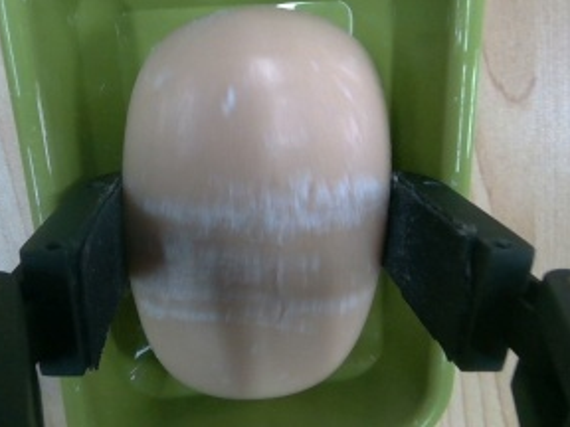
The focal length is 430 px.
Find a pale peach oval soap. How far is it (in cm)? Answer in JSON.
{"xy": [258, 149], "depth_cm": 7.0}
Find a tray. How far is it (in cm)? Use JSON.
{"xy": [90, 6], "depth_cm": 10.3}
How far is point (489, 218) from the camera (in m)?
0.071
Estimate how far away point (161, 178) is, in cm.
7.4
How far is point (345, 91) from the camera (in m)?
0.072
